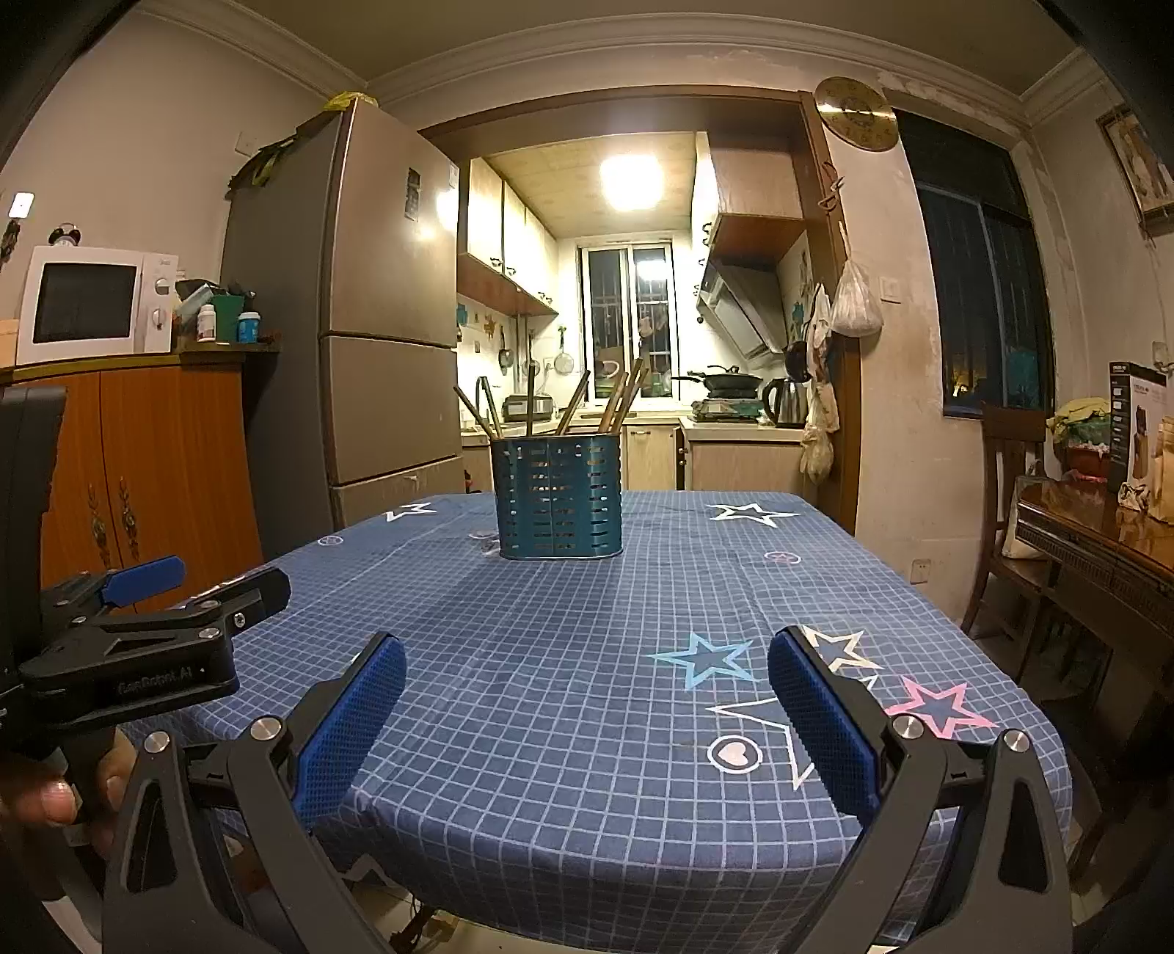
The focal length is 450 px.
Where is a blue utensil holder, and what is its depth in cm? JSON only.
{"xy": [556, 488], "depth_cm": 50.1}
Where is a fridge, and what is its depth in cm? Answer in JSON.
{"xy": [344, 246], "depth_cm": 83.1}
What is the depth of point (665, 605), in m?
0.379
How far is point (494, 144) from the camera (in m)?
1.461
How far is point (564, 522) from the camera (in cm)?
50.8
